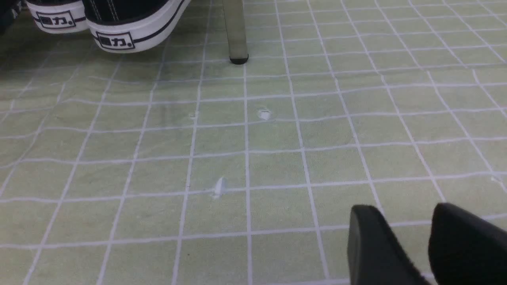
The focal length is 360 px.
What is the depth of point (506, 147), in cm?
29.7
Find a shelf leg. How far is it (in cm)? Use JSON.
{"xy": [235, 35], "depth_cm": 38.1}
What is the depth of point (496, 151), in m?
0.296
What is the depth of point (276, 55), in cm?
42.4
